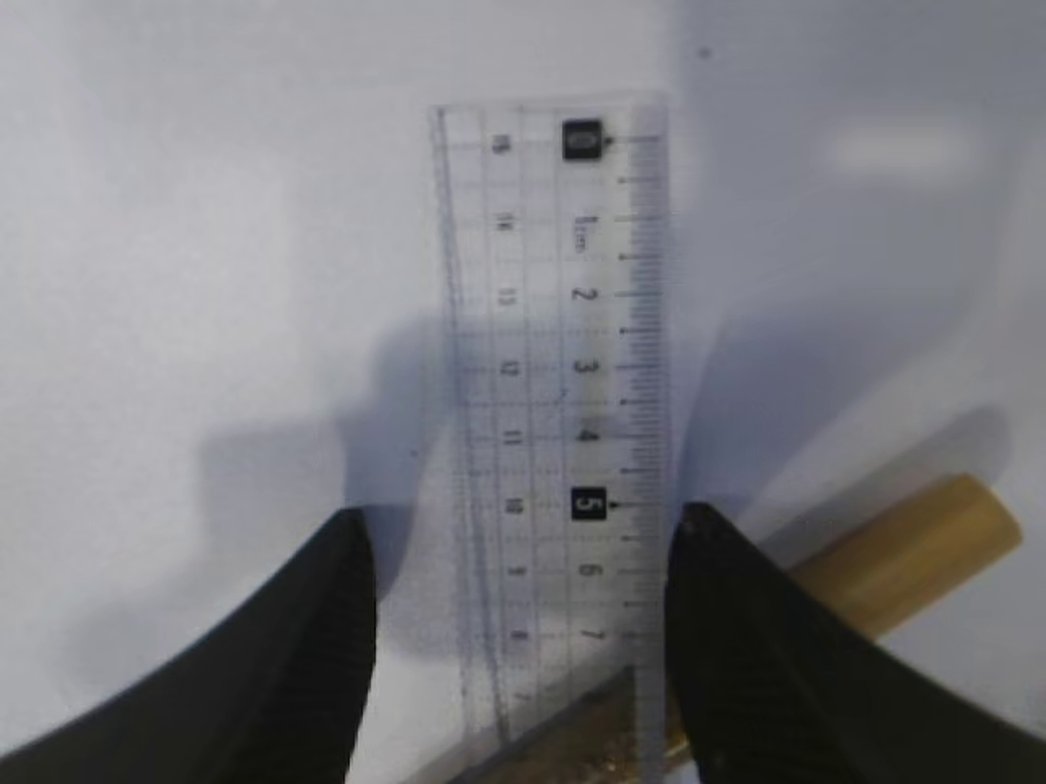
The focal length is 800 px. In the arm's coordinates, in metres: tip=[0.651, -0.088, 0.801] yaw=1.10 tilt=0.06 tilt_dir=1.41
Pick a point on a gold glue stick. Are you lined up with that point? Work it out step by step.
Gold glue stick: pixel (916, 547)
Going straight down, the gripper lands at: (518, 528)
Error right in the image ≈ 0.057 m
Error up in the image ≈ 0.001 m
Image right, in the arm's axes = (cos(yaw), sin(yaw)) = (cos(1.10), sin(1.10)) = (0.454, 0.891)
Image up, in the arm's axes = (-sin(yaw), cos(yaw)) = (-0.891, 0.454)
Move = error right * image right + error up * image up = 0.057 * (0.454, 0.891) + 0.001 * (-0.891, 0.454) = (0.025, 0.051) m
Target = tip + move = (0.651, -0.088) + (0.025, 0.051) = (0.676, -0.037) m
Length of the move = sqrt(0.025^2 + 0.051^2) = 0.057 m
Lined up (within 0.02 m)? 0.057 >= 0.02, so no
